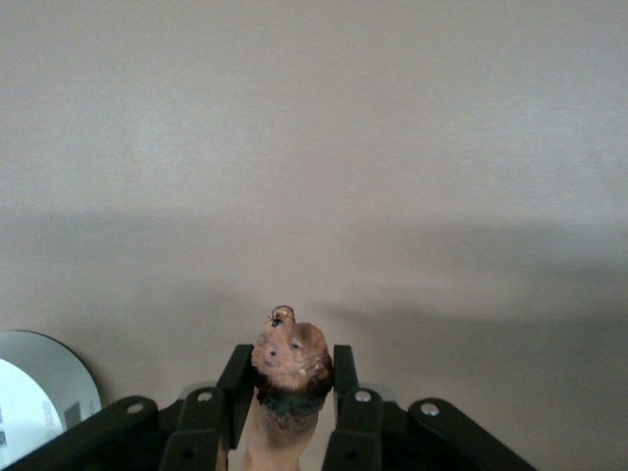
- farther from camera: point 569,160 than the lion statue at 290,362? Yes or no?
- Yes
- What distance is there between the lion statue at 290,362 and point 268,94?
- 17.2 centimetres
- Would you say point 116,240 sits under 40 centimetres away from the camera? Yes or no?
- Yes
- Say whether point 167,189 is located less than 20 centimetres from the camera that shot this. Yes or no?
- No
